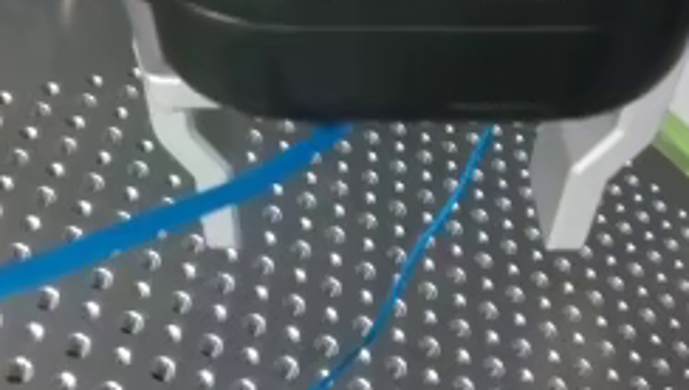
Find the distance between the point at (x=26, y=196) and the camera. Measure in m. approximately 0.307 meters
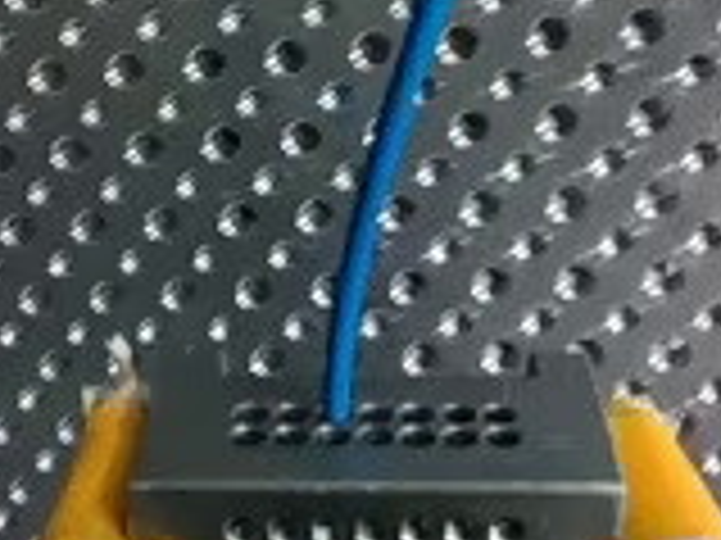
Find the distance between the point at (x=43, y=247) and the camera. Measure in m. approximately 0.348 meters
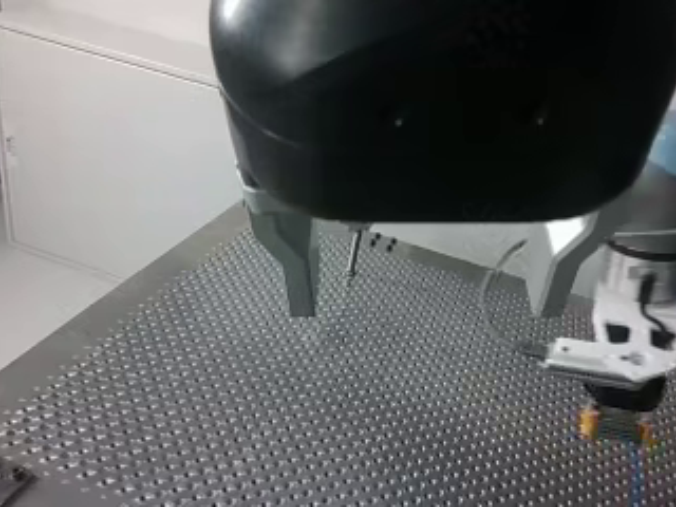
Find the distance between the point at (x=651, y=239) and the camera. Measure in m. approximately 0.529 meters
